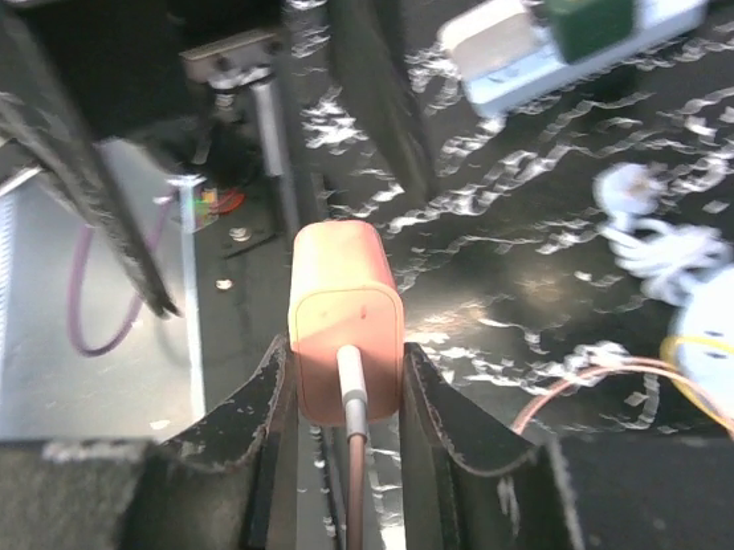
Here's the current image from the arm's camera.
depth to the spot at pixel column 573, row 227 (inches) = 15.4
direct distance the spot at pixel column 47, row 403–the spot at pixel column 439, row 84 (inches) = 22.4
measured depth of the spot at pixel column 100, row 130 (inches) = 6.9
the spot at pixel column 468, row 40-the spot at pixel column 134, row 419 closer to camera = spot at pixel column 468, row 40
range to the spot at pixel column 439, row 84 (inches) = 19.0
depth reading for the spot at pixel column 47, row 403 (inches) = 23.8
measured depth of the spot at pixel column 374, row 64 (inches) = 5.9
